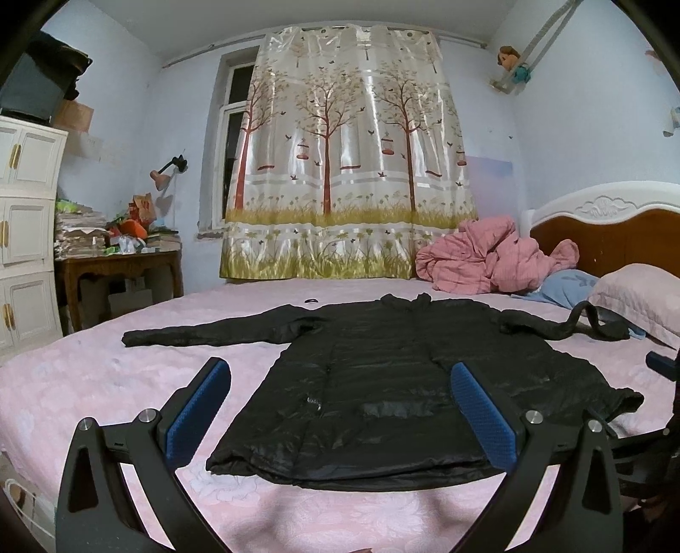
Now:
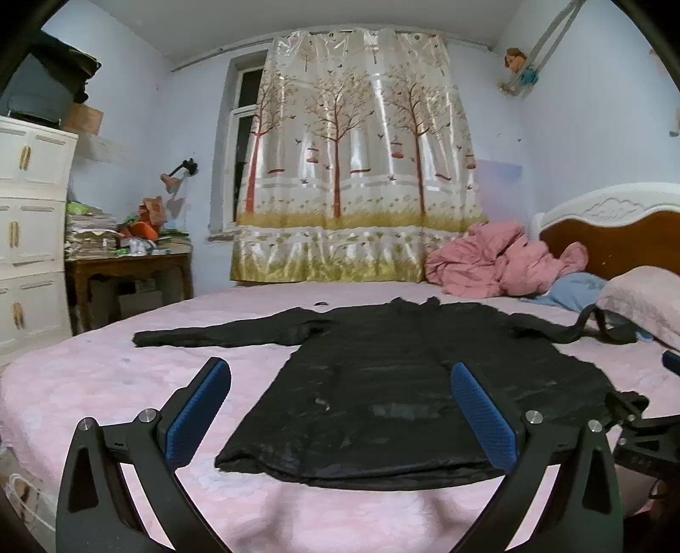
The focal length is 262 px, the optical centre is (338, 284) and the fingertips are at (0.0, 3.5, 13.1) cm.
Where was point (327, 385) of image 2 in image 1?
[318, 384]
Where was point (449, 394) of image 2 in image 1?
[442, 392]
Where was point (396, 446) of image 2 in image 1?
[390, 446]
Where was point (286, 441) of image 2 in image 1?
[278, 442]
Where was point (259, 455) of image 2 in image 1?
[251, 458]
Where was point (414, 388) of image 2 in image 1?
[407, 386]
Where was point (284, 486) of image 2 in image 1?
[278, 489]
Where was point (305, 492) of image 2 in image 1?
[299, 494]
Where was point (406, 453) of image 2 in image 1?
[400, 453]
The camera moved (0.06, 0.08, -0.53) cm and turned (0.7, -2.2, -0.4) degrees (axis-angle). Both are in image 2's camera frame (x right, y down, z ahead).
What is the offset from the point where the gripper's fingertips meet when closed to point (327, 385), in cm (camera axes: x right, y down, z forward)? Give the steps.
Same point in image 1: (318, 384)
Lens distortion: small
With the camera's turn undone = (318, 384) rotated by (-0.7, 2.2, 0.4) degrees = (327, 387)
Shift in y = 387 − 385 = 2 px, too small to triangulate
Depth ≈ 34.8 cm
Right of the camera ≈ -1.6 cm
Down from the camera ≈ 14.1 cm
Offset = (right, down, depth) − fingertips = (-1.6, 14.1, 34.8) − (0.0, 3.5, 13.1) = (-1.6, 10.6, 21.7) cm
Would the fingertips close on that exact spot? no
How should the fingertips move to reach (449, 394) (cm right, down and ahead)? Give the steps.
Same point in image 1: (442, 392)
Lens distortion: too large to triangulate
Depth ≈ 29.0 cm
Right of the camera ≈ 14.0 cm
Down from the camera ≈ 13.9 cm
Offset = (right, down, depth) − fingertips = (14.0, 13.9, 29.0) − (0.0, 3.5, 13.1) = (14.0, 10.4, 15.9) cm
Would the fingertips close on that exact spot? no
